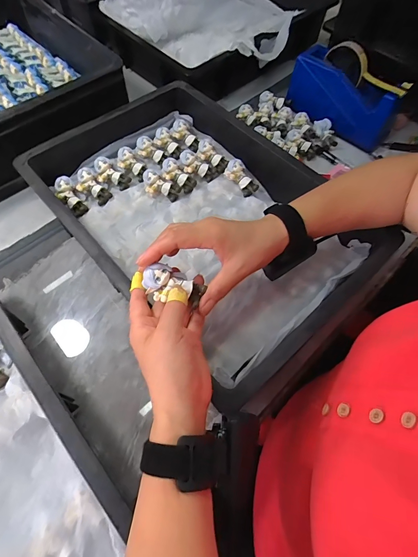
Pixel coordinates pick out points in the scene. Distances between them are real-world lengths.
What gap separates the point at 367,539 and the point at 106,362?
31.5cm

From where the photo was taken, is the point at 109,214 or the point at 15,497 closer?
the point at 15,497

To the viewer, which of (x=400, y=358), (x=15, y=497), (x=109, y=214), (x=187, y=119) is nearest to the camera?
(x=400, y=358)

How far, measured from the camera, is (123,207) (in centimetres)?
50.0

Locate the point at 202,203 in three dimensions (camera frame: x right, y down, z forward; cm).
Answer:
(-1.1, -11.7, 49.6)

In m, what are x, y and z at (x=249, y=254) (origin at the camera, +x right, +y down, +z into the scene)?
(0.041, -0.024, 0.317)

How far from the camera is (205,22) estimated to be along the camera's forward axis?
68.4 cm

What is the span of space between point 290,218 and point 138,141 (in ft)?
1.041

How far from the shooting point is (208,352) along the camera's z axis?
387mm

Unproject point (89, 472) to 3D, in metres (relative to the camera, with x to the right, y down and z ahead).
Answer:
(-0.102, 0.166, 0.272)

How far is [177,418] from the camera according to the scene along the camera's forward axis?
0.240m

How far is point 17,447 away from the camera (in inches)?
12.79

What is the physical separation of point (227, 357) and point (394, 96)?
457 mm

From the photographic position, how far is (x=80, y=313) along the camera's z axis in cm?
44.5

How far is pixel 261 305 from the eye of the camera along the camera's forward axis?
404 mm

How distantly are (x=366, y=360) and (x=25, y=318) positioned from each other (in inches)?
16.54

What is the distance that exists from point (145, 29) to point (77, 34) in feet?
0.426

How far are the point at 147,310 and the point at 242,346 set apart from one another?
13.6 cm

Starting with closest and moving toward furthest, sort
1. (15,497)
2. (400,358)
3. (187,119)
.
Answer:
(400,358), (15,497), (187,119)

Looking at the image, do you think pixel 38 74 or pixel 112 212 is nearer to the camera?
pixel 112 212

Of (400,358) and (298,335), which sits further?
(298,335)

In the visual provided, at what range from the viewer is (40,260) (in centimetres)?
48.4

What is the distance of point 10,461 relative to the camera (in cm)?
32.1
